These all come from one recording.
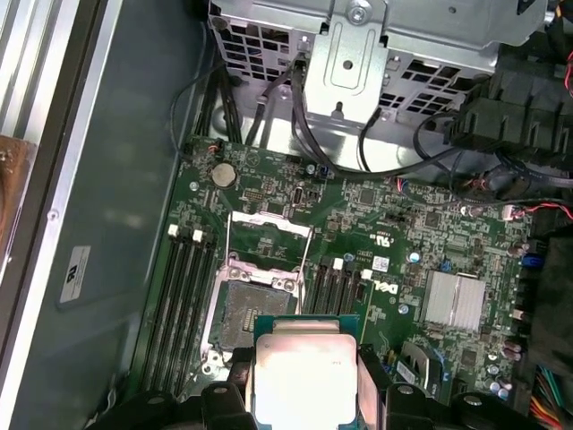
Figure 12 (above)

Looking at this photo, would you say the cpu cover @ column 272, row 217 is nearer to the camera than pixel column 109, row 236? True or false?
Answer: False.
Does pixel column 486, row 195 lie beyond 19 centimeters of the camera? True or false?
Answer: True.
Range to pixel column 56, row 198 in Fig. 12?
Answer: Approximately 15 centimeters.
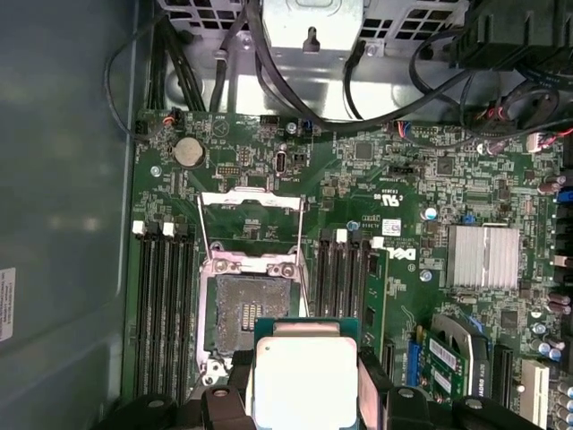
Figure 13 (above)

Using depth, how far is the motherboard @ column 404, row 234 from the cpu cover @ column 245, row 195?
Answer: Approximately 12 centimeters.
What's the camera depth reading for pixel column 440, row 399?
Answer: Approximately 20 centimeters.
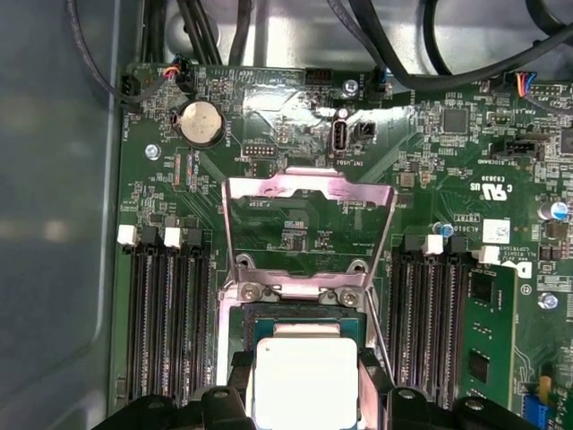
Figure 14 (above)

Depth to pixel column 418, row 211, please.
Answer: Approximately 17 centimeters.
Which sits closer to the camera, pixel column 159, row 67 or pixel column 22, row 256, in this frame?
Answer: Pixel column 22, row 256.
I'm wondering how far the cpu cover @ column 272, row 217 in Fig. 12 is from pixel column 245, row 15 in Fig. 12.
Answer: Approximately 15 centimeters.
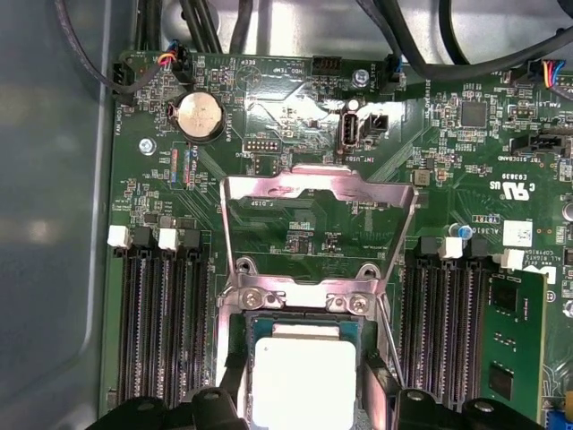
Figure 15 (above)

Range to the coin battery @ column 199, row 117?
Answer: Approximately 15 centimeters.
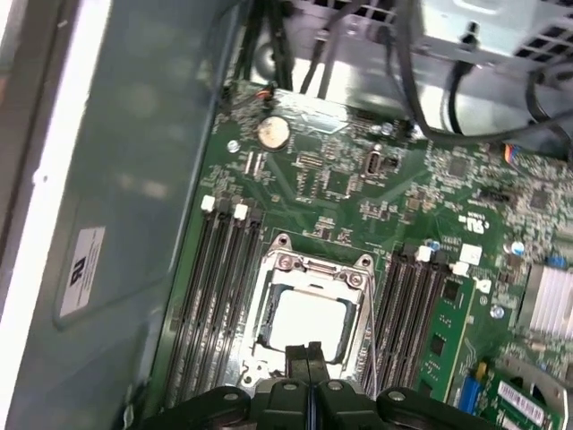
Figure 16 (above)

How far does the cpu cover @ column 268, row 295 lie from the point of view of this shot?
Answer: Approximately 23 centimeters.
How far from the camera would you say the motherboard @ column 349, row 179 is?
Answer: Approximately 23 centimeters.
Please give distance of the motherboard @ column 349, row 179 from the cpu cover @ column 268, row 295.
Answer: Approximately 9 centimeters.
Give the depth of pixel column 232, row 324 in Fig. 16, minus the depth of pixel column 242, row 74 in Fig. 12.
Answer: -8 centimeters.
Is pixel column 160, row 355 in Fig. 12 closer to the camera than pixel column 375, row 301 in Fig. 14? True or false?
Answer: False.
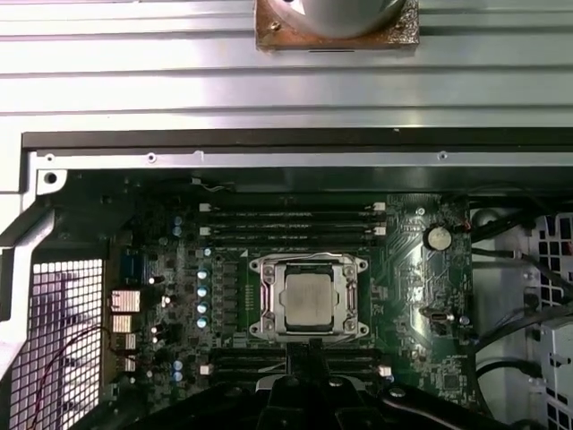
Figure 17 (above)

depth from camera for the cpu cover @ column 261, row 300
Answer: Approximately 30 centimeters.
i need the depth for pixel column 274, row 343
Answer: Approximately 31 centimeters.
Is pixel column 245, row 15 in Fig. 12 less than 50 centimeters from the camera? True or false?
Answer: True.
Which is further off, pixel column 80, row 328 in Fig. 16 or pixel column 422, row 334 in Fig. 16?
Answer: Pixel column 422, row 334 in Fig. 16.
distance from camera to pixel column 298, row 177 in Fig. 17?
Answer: Approximately 25 centimeters.
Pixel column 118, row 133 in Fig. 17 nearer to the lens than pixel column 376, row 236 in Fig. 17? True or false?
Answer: True.
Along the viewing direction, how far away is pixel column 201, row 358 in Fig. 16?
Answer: Approximately 23 centimeters.
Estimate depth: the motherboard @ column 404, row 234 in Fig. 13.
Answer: Approximately 25 centimeters.
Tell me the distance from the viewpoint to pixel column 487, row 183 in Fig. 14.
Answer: Approximately 17 centimeters.
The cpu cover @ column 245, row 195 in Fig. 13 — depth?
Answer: Approximately 25 centimeters.
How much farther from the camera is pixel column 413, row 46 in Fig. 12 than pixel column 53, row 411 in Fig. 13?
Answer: 5 centimeters.
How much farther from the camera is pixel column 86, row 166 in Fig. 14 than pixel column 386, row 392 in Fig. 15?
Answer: 4 centimeters.
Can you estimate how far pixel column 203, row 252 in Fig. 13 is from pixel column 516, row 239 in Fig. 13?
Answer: Approximately 22 centimeters.
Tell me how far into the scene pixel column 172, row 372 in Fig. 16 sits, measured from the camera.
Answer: Approximately 23 centimeters.
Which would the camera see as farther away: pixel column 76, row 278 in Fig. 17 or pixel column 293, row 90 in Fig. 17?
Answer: Pixel column 293, row 90 in Fig. 17.
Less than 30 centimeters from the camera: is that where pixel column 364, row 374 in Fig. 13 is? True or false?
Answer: True.
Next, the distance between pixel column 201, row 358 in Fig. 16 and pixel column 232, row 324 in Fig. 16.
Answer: Approximately 3 centimeters.
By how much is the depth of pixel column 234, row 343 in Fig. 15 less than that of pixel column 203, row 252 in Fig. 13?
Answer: 9 centimeters.
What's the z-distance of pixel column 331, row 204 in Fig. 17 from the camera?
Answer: Approximately 31 centimeters.
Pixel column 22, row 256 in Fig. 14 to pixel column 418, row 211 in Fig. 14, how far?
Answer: Approximately 16 centimeters.
